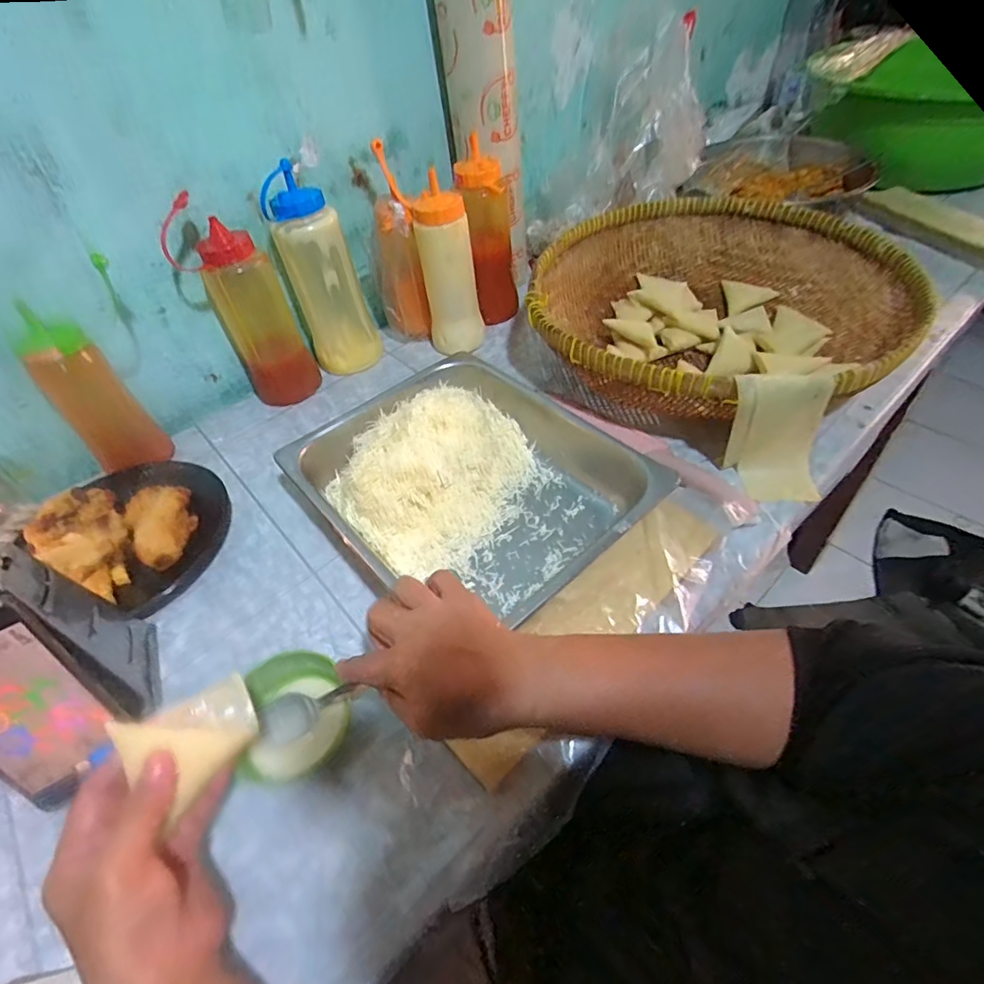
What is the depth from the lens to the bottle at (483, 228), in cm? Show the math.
Opposite edges: (471, 133), (509, 320)
Actual span across the view ≈ 26.3 cm
Span in pixels = sqrt((509 - 471)^2 + (320 - 133)^2) = 191 px
Focal length ≈ 520 px
Distance from the camera = focal length * actual span / span in pixels = 520 * 26.3 / 191 = 71.6 cm
